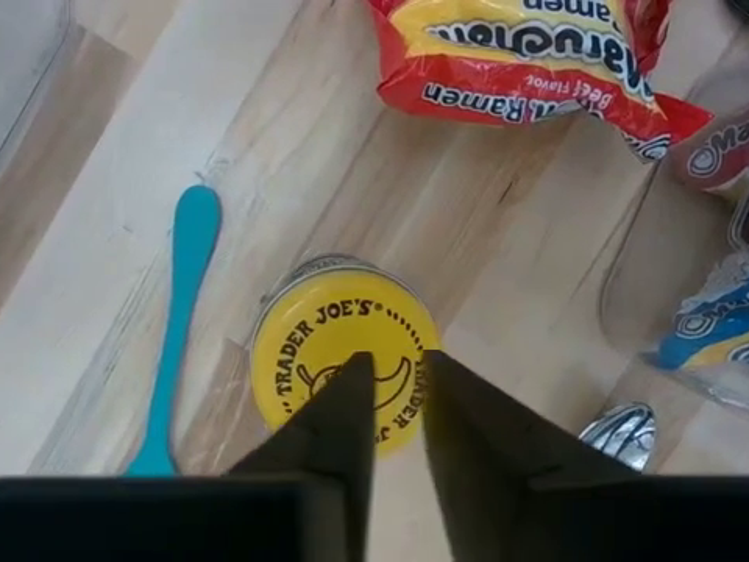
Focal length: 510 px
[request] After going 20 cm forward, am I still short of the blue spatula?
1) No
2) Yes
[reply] 1
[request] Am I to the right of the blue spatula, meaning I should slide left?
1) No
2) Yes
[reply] 2
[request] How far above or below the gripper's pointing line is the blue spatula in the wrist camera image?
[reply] Up: 0.9 cm
